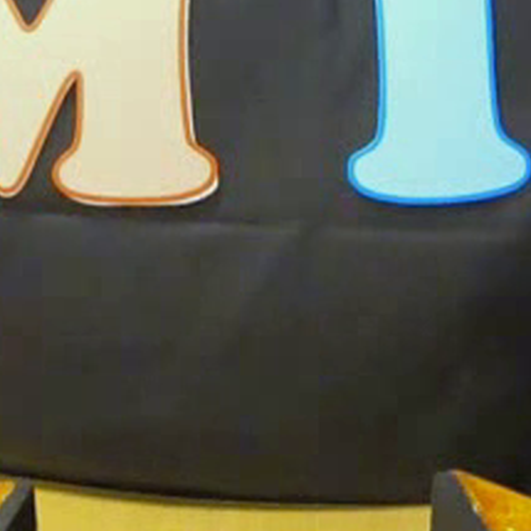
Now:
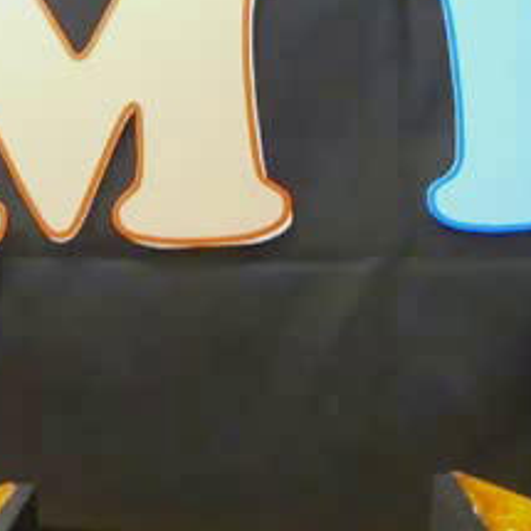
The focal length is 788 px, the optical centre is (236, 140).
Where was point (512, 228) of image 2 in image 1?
[431, 201]
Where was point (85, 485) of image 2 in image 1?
[34, 426]
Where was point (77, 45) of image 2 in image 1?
[28, 18]
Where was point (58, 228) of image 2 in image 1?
[4, 184]
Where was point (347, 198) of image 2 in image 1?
[271, 165]
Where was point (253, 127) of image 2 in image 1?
[185, 96]
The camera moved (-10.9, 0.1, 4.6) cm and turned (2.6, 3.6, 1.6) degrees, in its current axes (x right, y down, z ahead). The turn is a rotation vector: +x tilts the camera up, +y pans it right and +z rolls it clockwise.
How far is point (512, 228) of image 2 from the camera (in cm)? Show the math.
Same point in image 1: (431, 201)
Lens distortion: too large to triangulate
Estimated depth ≈ 67.8 cm
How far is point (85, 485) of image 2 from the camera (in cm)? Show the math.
Same point in image 1: (34, 426)
Lens distortion: too large to triangulate
Estimated depth ≈ 66.4 cm
